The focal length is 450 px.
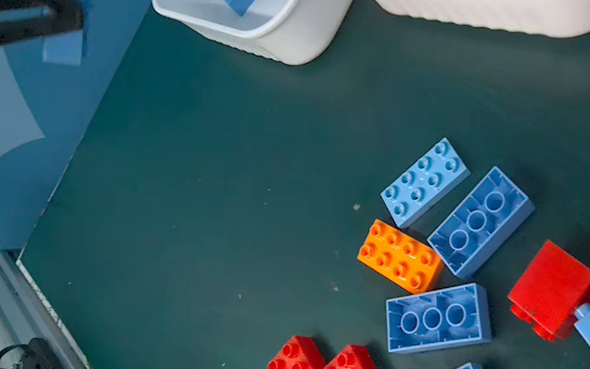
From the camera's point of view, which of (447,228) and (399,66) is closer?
(447,228)

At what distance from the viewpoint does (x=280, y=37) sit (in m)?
0.43

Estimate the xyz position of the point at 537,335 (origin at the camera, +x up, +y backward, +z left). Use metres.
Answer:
(-0.077, -0.217, -0.132)

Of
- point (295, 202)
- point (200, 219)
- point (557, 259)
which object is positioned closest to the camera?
point (557, 259)

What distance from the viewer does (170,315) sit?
46.8 cm

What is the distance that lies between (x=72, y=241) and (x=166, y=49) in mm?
254

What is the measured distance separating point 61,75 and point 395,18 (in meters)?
0.50

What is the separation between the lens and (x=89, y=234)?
0.62 m

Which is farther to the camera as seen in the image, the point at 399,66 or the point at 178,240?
the point at 178,240

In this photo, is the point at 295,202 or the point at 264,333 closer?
the point at 264,333

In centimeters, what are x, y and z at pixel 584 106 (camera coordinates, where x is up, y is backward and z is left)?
(5.0, -26.9, -19.1)

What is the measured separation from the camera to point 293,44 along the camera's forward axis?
1.434ft

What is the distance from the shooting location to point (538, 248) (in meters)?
0.26

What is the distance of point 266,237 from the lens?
0.42 metres

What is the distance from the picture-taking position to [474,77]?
1.098 feet

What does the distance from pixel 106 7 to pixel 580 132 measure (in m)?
0.65

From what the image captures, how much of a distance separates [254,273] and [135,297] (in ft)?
0.54

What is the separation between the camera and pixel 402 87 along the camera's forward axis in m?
0.38

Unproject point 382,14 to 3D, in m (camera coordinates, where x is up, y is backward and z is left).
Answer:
(0.145, -0.425, -0.083)

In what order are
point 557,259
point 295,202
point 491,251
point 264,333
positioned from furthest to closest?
1. point 295,202
2. point 264,333
3. point 491,251
4. point 557,259

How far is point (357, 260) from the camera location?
34.6cm

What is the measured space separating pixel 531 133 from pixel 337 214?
0.16 m

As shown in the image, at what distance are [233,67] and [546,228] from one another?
15.43 inches
